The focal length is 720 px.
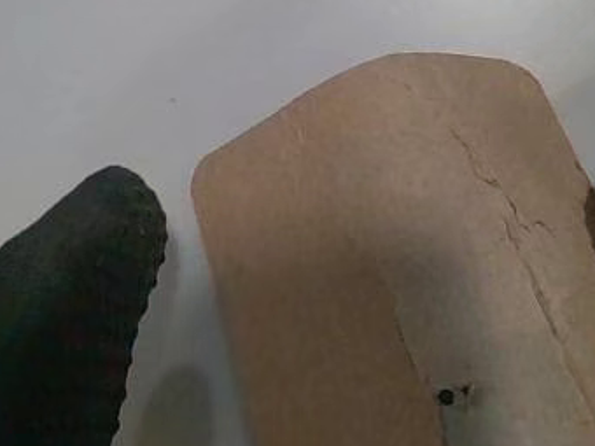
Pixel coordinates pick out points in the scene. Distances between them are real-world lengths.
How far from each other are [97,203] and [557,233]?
0.192 ft

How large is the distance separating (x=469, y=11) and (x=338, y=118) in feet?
0.134

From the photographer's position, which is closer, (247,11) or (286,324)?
(286,324)

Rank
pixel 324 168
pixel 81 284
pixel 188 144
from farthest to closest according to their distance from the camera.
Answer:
1. pixel 188 144
2. pixel 324 168
3. pixel 81 284

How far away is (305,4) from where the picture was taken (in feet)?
0.436

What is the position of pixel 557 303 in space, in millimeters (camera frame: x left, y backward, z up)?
(-32, -87, -10)

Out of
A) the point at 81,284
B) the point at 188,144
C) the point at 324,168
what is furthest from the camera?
the point at 188,144

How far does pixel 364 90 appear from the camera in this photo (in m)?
0.099

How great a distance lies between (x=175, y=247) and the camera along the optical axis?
0.400ft

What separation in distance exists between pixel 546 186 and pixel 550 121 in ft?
0.048

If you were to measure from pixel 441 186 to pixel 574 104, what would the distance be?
3.4 centimetres

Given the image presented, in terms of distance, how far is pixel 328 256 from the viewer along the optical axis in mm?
94

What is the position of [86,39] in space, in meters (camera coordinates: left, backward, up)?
(0.044, -0.145, 0.038)

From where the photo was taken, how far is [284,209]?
0.101 metres

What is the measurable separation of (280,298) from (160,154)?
0.148ft

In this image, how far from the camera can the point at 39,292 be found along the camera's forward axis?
70 millimetres

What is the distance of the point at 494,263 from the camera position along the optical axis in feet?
0.287

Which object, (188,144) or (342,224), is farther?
(188,144)

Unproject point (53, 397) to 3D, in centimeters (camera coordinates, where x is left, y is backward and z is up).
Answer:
(2.3, -7.1, -1.7)

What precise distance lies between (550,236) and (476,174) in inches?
0.49

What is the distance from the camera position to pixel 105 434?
0.082 metres

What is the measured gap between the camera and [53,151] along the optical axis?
0.457 feet
